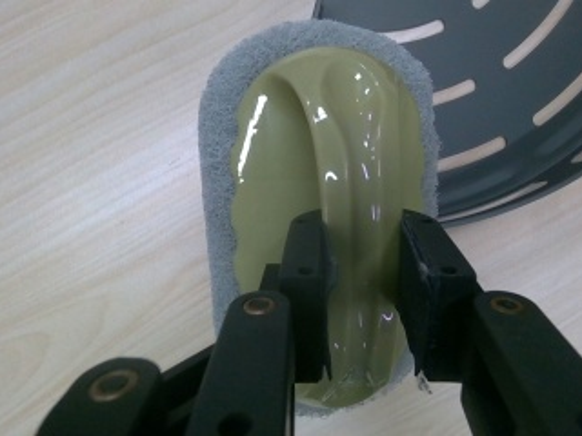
the glossy scrubber handle @ (x=339, y=182) camera distance: 9.6 centimeters.
d(the spot at (x=222, y=117), the spot at (x=359, y=340)): 7.5 centimeters.
the spot at (x=131, y=171) depth: 23.9 centimeters.
